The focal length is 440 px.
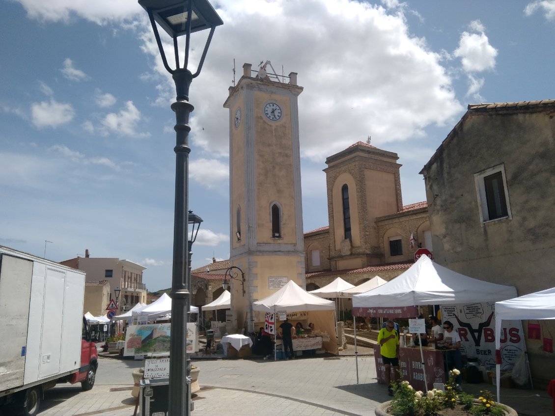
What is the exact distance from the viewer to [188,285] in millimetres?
9305

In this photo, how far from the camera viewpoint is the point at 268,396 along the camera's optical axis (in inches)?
400

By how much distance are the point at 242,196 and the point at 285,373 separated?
12.0 m

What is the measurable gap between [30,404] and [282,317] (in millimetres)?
9960

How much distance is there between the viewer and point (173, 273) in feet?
13.4

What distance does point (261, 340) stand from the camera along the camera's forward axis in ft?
61.3

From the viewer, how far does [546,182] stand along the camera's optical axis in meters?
10.1

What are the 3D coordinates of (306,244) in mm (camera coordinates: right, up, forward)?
(2578, -3206, 38562)

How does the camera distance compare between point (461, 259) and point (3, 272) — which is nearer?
point (3, 272)

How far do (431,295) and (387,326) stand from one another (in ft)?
4.44

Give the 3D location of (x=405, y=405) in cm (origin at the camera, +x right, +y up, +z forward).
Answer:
(176, -272, 600)

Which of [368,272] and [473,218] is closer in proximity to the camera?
[473,218]

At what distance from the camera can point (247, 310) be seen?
22.3 meters

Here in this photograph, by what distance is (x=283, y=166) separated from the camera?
2477 cm

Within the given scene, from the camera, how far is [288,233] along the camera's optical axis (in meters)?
24.2

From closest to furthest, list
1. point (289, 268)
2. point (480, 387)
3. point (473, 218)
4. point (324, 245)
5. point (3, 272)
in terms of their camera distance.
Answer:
point (3, 272)
point (480, 387)
point (473, 218)
point (289, 268)
point (324, 245)

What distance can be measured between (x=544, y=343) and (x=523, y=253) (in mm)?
2091

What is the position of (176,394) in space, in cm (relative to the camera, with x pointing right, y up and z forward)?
(-87, -160, 375)

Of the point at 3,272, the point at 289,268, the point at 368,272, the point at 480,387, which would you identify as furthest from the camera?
the point at 368,272

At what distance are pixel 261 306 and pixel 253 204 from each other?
21.9 ft

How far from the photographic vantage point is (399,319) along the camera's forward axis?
938 inches

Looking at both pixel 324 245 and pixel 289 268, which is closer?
pixel 289 268

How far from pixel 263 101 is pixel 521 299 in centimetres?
2001
